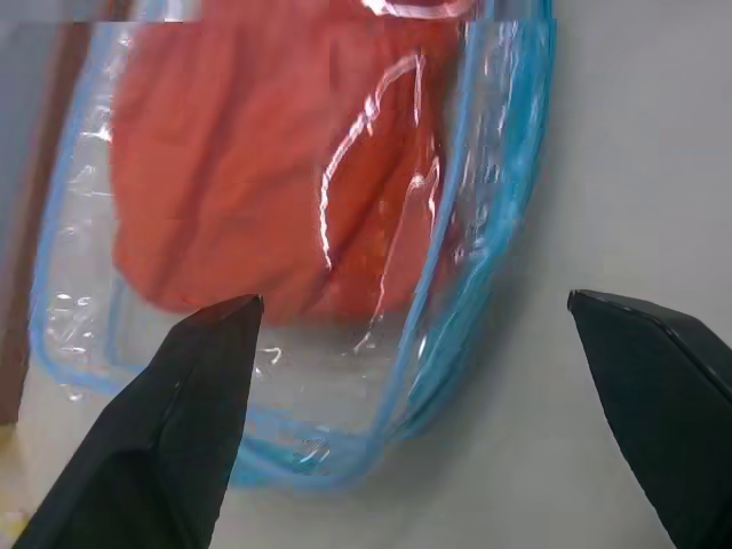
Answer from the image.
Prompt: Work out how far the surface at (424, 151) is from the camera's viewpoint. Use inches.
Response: 5.2 inches

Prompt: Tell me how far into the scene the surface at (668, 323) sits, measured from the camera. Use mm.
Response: 72 millimeters

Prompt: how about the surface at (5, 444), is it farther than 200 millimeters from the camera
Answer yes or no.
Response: Yes

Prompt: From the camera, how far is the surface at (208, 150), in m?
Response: 0.164 meters

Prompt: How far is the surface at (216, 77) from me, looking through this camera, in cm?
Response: 16.6 centimeters

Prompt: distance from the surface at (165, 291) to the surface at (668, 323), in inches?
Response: 6.3 inches

